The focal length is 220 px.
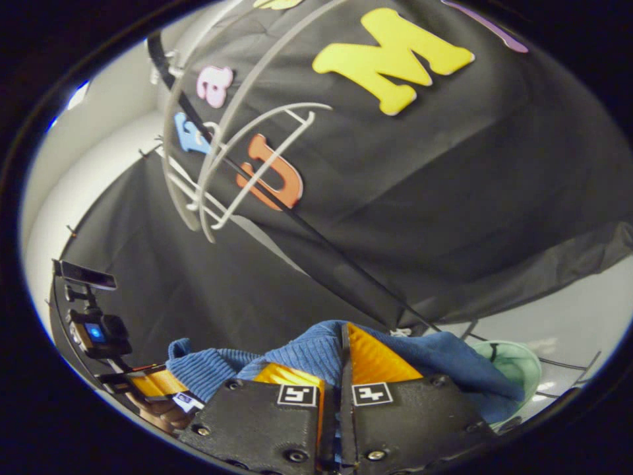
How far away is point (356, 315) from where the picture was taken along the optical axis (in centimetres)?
99.9

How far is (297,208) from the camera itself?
0.781 meters

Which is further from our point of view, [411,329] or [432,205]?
[411,329]

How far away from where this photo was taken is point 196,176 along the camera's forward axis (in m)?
0.948

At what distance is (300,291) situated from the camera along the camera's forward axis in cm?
90.8

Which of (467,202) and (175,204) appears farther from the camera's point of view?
(175,204)

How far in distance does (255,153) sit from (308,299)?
0.732 meters

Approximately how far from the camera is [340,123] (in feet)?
1.593

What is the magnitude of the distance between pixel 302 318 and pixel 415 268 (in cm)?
59.6

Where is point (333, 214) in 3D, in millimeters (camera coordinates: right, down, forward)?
(57, -89, 719)

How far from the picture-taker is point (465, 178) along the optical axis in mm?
419

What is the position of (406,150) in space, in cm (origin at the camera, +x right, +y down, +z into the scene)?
(22.1, -25.1, 45.5)

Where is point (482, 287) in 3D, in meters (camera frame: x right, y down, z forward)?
(0.647, 0.220, 0.613)

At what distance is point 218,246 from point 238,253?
9.3 centimetres

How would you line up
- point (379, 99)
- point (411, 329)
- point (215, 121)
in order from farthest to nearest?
point (411, 329)
point (215, 121)
point (379, 99)

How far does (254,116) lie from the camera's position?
586mm

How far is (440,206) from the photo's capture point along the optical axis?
20.13 inches

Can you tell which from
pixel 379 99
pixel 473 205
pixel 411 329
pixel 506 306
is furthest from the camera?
pixel 411 329

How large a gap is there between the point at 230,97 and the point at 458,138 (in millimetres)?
760

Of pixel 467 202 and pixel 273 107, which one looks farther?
pixel 273 107

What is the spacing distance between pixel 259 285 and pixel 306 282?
209mm

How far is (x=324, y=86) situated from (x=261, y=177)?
44.7 centimetres

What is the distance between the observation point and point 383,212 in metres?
0.617
